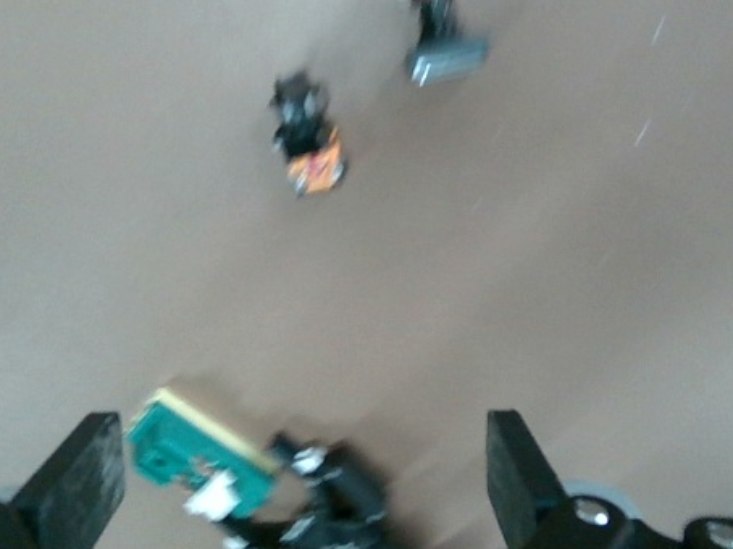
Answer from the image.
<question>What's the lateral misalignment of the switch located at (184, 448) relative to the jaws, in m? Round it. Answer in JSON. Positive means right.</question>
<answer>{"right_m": -0.11}</answer>
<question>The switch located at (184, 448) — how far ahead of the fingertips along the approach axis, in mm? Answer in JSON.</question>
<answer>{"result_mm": 297}</answer>
